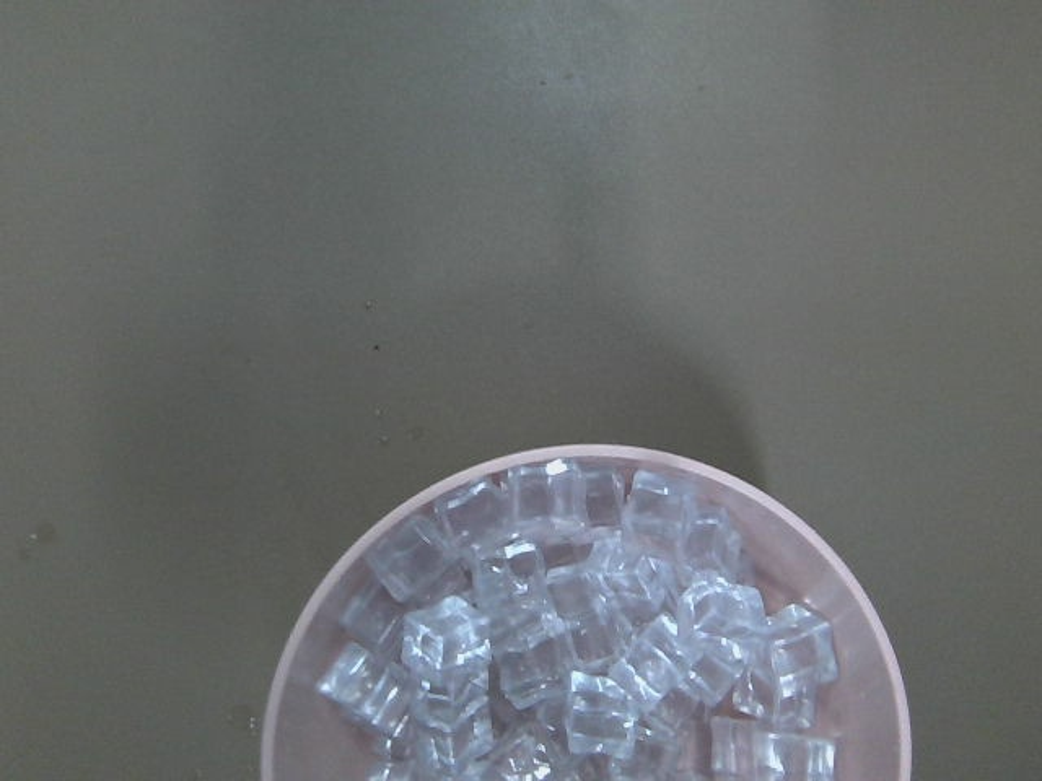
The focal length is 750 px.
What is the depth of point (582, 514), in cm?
25.7
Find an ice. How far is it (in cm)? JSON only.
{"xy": [598, 715], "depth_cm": 28.5}
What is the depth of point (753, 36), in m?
0.315
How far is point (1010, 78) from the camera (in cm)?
31.8
